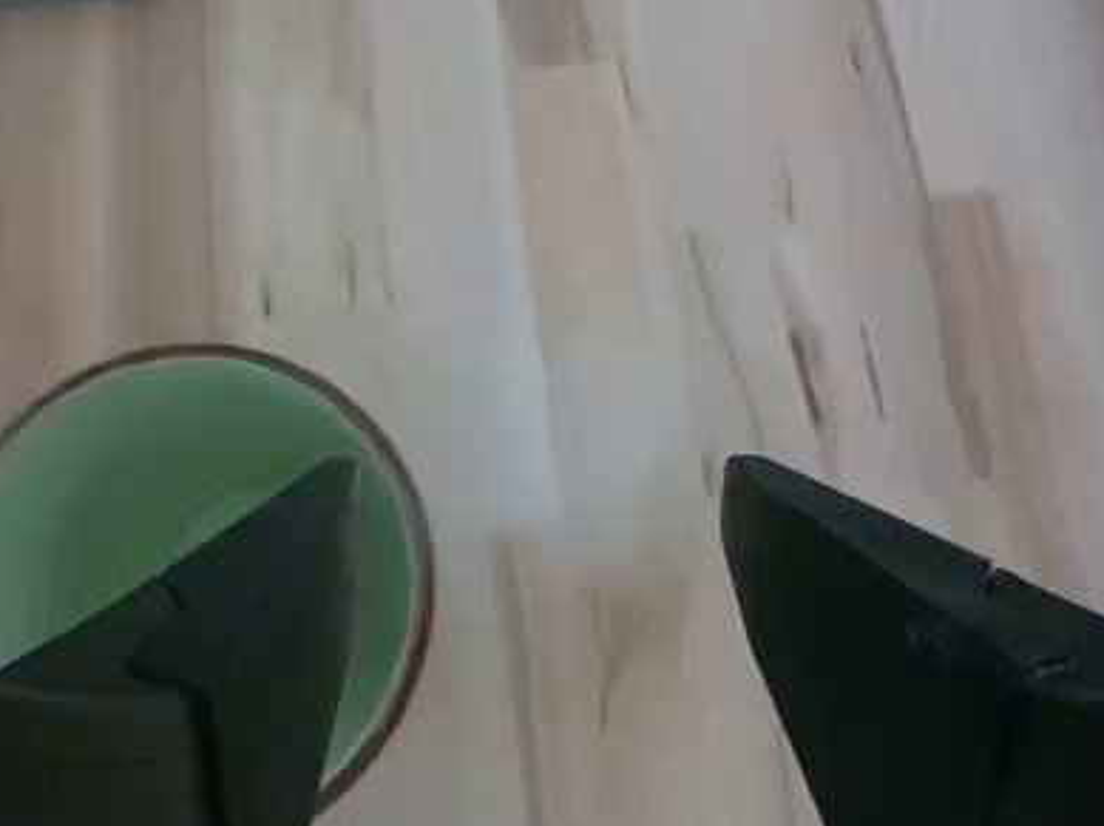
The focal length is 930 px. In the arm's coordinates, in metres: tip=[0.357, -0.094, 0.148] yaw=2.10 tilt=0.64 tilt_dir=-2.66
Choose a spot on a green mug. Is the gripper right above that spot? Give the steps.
Green mug: at (171, 438)
Going straight down, the gripper lands at: (470, 554)
Error right in the image ≈ -0.066 m
Error up in the image ≈ 0.019 m
Image right, in the arm's axes = (cos(yaw), sin(yaw)) = (cos(2.10), sin(2.10)) = (-0.505, 0.863)
Image up, in the arm's axes = (-sin(yaw), cos(yaw)) = (-0.863, -0.505)
Move = error right × image right + error up × image up = -0.066 × (-0.505, 0.863) + 0.019 × (-0.863, -0.505) = (0.017, -0.067) m
New position = tip + move = (0.357, -0.094) + (0.017, -0.067) = (0.374, -0.161) m
Length of the move = √(0.017² + (-0.067)²) = 0.069 m
Lined up (within 0.02 m)? 0.069 ≥ 0.02, so no
